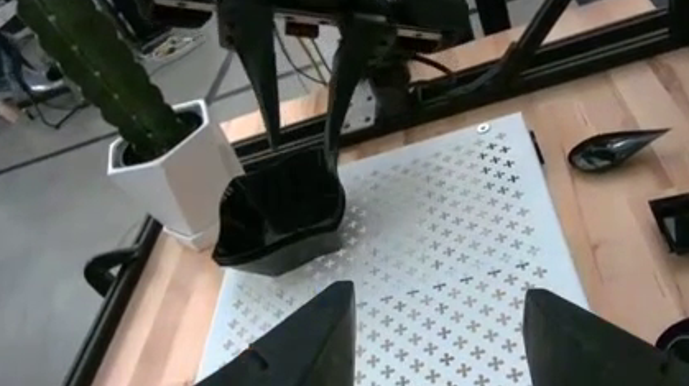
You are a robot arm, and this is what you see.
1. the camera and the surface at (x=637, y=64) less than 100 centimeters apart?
yep
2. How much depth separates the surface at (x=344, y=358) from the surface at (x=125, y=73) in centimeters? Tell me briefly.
The surface at (x=125, y=73) is farther by 46.5 centimeters.
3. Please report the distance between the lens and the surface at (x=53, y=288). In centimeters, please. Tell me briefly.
Around 233.7 centimeters.
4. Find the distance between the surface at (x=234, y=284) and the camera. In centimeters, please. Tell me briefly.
The depth is 36.8 centimeters.
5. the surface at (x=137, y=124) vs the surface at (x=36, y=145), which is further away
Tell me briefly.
The surface at (x=36, y=145), it's more distant.
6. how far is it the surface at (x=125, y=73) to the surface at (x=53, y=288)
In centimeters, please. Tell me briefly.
That's roughly 211.0 centimeters.
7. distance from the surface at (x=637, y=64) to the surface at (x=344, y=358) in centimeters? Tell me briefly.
Close to 65.1 centimeters.
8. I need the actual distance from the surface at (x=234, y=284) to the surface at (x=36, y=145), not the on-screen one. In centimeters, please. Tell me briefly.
Around 386.7 centimeters.
